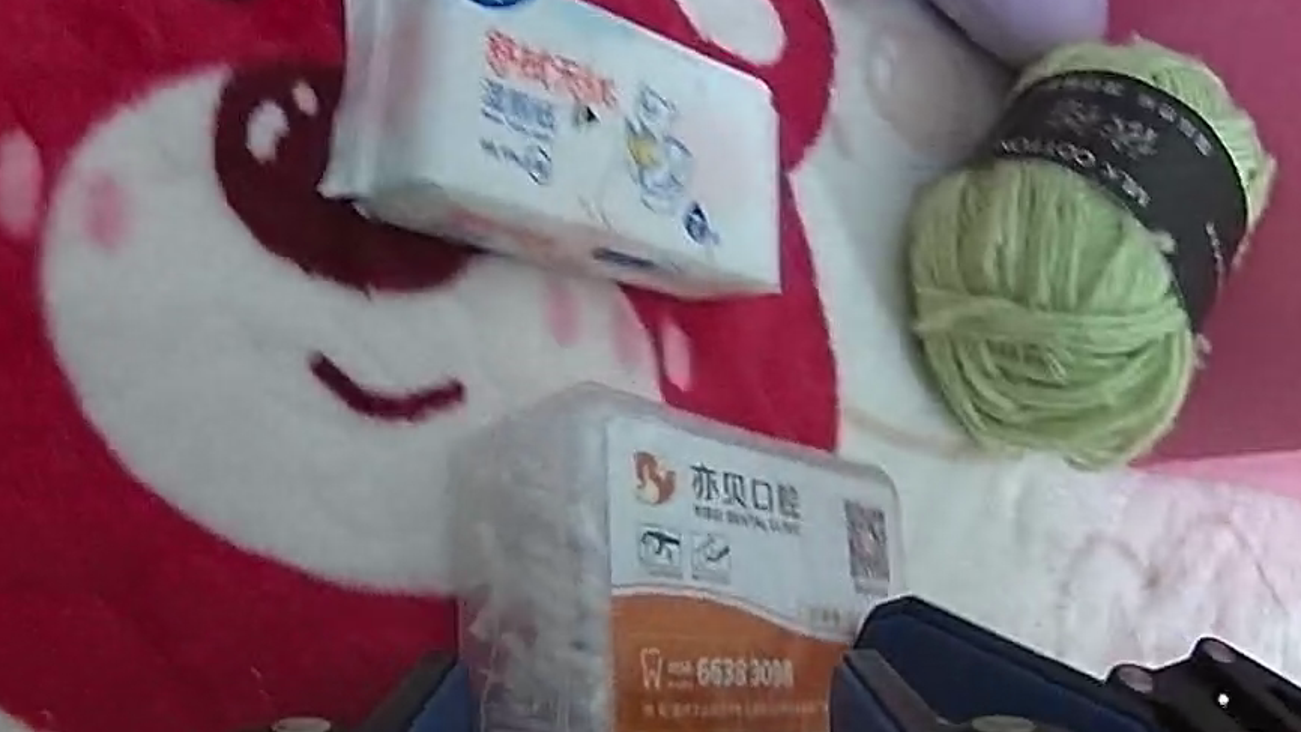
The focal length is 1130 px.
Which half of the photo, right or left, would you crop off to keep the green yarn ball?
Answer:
Left
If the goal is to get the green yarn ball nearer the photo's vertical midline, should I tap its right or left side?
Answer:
Right
